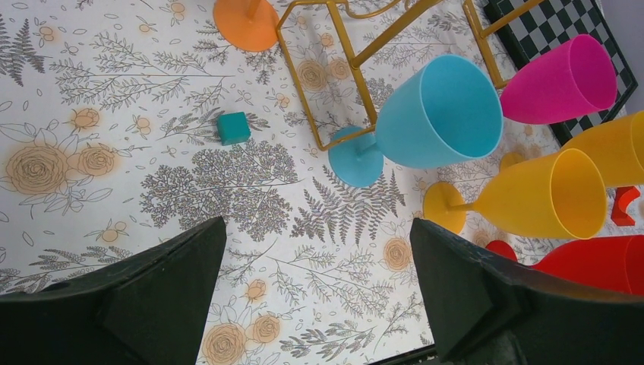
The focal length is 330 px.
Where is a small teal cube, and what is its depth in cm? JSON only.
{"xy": [233, 128], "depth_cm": 31.6}
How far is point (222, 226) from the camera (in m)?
0.149
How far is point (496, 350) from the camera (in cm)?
7.9
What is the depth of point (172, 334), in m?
0.098
